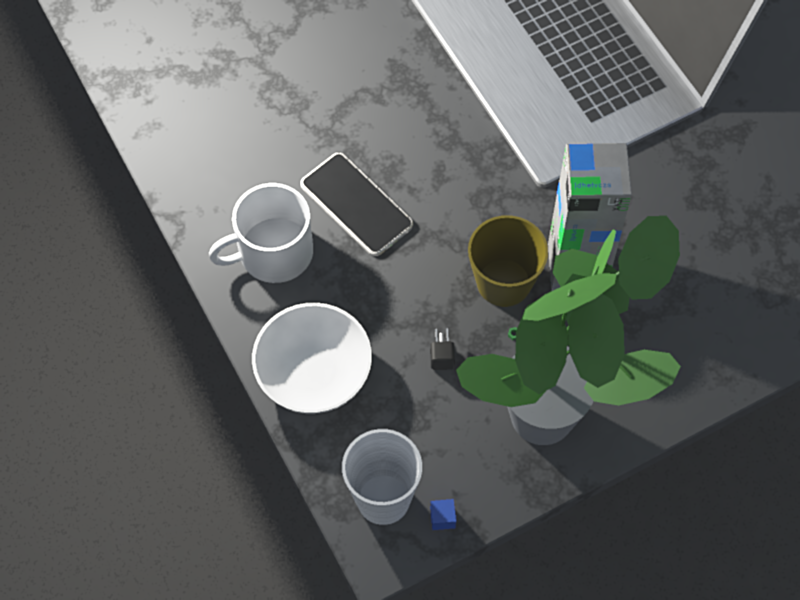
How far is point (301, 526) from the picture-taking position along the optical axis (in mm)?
2393

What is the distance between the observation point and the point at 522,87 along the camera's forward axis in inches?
75.50

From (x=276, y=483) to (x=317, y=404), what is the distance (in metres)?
0.72

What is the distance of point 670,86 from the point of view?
6.292 ft

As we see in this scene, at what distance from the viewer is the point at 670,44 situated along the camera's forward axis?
191.9 cm

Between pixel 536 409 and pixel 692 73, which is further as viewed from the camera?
pixel 692 73

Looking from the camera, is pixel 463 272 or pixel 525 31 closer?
pixel 463 272

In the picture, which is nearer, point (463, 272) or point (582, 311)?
point (582, 311)

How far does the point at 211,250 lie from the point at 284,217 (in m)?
0.12

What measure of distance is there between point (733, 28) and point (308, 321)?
61.2 cm

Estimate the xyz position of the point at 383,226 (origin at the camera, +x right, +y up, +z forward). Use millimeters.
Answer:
(-20, 89, 1835)

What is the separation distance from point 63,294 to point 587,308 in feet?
4.50

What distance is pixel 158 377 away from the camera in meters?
2.50

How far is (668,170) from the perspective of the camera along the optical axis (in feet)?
6.16

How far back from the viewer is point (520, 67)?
1931 millimetres

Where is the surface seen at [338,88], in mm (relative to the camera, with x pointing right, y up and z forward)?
(-78, 269, 1932)

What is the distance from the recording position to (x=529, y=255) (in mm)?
1788
